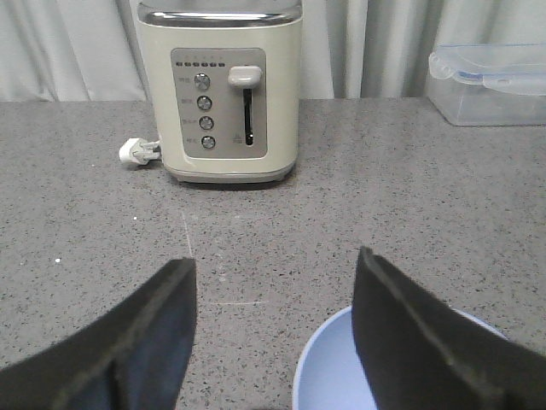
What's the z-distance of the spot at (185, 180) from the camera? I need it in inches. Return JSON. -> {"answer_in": 17.6}
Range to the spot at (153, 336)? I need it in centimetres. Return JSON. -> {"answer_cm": 8.3}
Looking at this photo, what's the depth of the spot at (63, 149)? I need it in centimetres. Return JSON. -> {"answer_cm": 53.2}
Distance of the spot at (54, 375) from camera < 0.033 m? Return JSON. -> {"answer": false}
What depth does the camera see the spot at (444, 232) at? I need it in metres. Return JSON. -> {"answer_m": 0.397}
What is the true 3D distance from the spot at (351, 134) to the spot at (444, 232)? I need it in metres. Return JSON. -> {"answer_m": 0.208}
